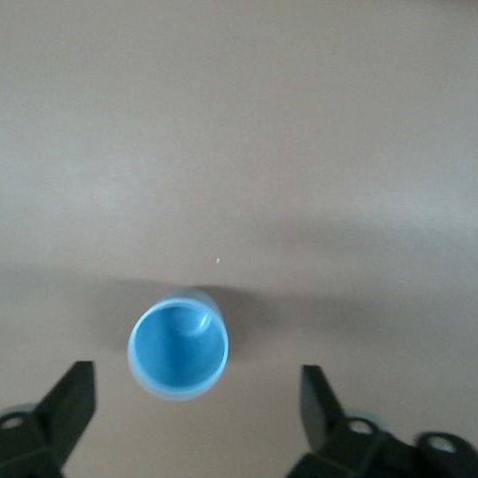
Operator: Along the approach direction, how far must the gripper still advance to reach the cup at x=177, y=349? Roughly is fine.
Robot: 221 millimeters.
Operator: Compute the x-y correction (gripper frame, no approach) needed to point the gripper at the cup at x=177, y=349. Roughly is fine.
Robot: Left 35 millimeters / down 64 millimeters.
